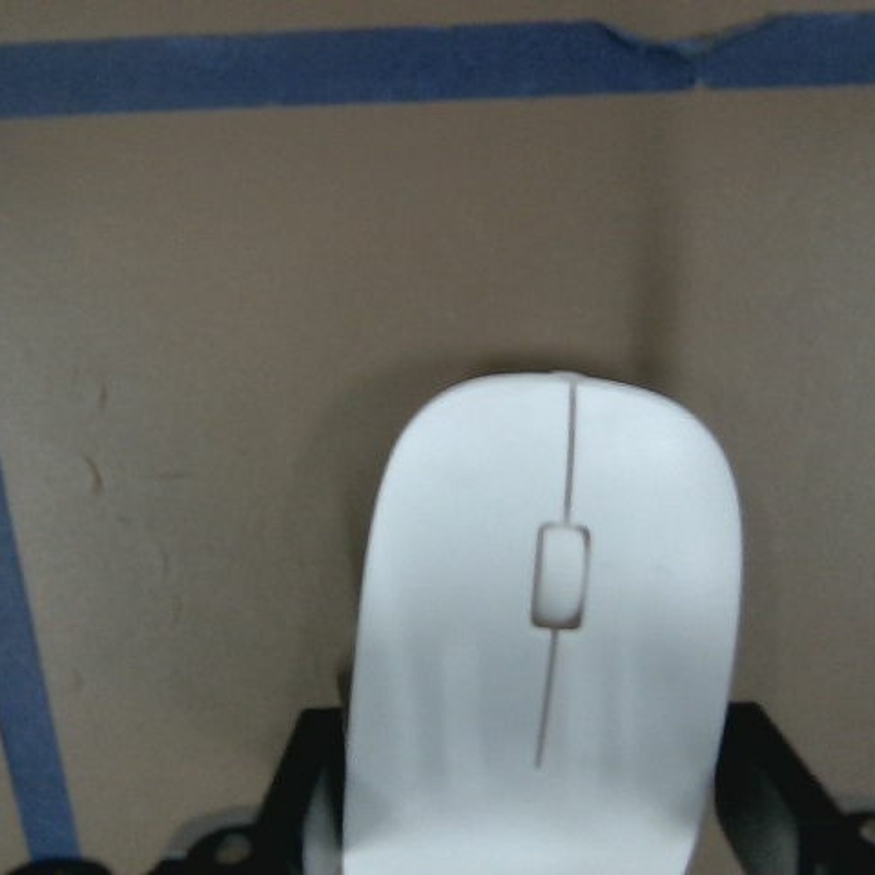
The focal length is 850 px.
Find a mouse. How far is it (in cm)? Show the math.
Position in the image: (553, 591)
Endpoints: (359, 613), (734, 652)
Size in pixels = sqrt((734 - 359)^2 + (652 - 613)^2) = 377 px
Real size: about 5.8 cm
Distance = focal length * real size / size in pixels = 850 * 5.8 / 377 = 13.1 cm
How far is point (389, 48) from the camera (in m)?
0.12
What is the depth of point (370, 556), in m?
0.13
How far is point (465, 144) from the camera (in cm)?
12.4
